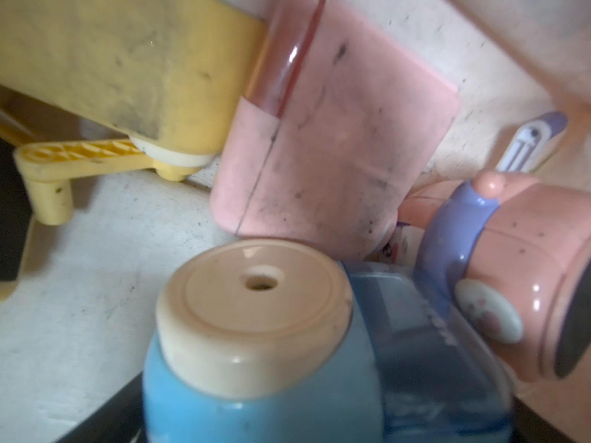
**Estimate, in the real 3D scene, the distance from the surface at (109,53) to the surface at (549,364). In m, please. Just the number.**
0.150

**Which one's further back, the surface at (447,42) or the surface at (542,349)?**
surface at (447,42)

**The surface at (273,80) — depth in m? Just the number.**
0.072

